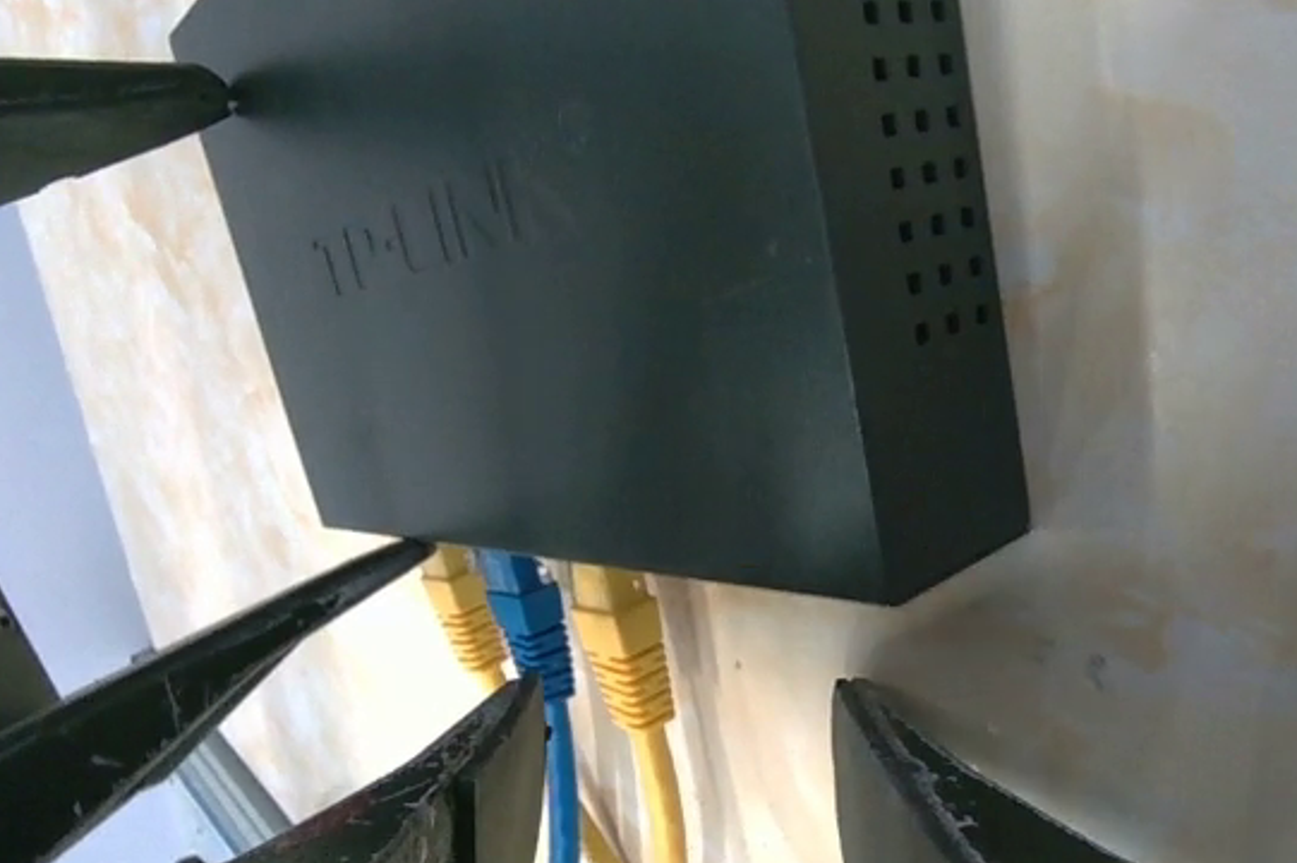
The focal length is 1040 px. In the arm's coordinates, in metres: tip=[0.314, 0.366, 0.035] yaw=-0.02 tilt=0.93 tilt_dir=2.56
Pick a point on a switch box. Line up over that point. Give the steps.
Switch box: pixel (600, 190)
Where the gripper would land: (780, 656)
Gap right in the picture ~ -0.003 m
Gap up in the picture ~ 0.070 m
Picture right, in the arm's axes = (cos(yaw), sin(yaw)) = (cos(-0.02), sin(-0.02)) = (1.000, -0.020)
Picture up, in the arm's axes = (-sin(yaw), cos(yaw)) = (0.020, 1.000)
Move = gap right * picture right + gap up * picture up = -0.003 * (1.000, -0.020) + 0.070 * (0.020, 1.000) = (-0.002, 0.070) m
Target = tip + move = (0.314, 0.366) + (-0.002, 0.070) = (0.312, 0.436) m
Length of the move = sqrt((-0.002)**2 + 0.070**2) = 0.070 m
Lined up to begin with (within 0.02 m)? 0.070 >= 0.02, so no
